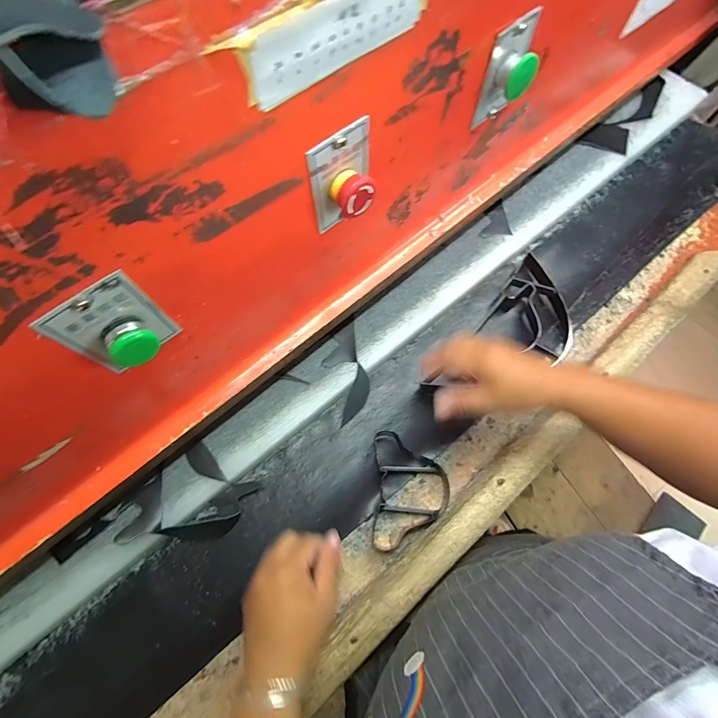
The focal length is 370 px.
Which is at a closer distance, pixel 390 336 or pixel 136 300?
pixel 136 300

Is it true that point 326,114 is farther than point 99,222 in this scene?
Yes

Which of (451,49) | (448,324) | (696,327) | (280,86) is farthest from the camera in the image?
(696,327)

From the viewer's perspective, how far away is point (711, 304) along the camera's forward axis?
1.67 m

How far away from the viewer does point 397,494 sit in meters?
0.46

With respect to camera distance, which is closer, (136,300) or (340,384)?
(136,300)

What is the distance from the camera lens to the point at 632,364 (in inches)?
18.85

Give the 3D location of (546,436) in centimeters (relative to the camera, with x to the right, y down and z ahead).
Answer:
(22.6, 9.4, 44.9)

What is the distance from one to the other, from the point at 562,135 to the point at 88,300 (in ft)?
2.17

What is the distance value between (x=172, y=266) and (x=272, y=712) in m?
0.34

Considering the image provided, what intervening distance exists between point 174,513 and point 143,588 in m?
0.10

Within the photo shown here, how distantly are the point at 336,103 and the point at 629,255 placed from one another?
546 millimetres

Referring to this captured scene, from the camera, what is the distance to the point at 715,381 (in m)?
1.62

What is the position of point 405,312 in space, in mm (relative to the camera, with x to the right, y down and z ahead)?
(66, -66, 529)

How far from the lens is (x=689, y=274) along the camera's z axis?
0.54 metres

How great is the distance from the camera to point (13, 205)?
0.18 metres

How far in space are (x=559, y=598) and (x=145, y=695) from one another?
432 millimetres

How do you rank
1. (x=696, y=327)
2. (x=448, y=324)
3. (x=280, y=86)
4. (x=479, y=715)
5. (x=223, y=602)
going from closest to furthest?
(x=479, y=715) → (x=280, y=86) → (x=223, y=602) → (x=448, y=324) → (x=696, y=327)

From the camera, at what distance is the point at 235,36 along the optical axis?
187 mm

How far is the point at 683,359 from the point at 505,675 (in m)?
2.01

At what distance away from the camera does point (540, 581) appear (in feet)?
0.80

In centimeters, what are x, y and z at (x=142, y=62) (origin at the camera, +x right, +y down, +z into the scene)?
(-10.0, -13.6, 17.1)

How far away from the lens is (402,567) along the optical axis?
1.330 feet
